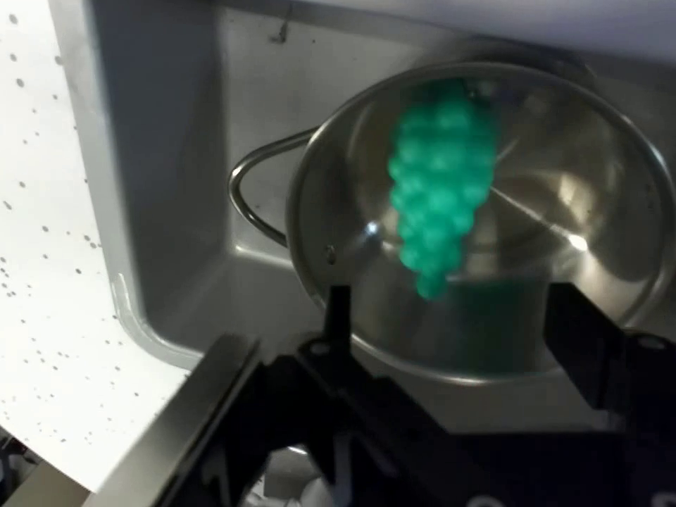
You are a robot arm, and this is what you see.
**Distance of the green fruit toy near 441,187 from the lens (millimeters)?**
180

**Which one's nearer, the surface at 93,380 or the surface at 139,342?**
surface at 139,342

**Estimate how far from the lens the surface at 210,122 is. (Unit: millimeters)**
220

**How far do you reckon the surface at 574,250 is from the green fruit toy near 441,187 (millimeters)?**
60

**How far away does the surface at 574,250 sit from the point where this was shot (millimeters)?**
193

**is the surface at 264,279 behind the surface at 160,21 depth-wise**
Yes

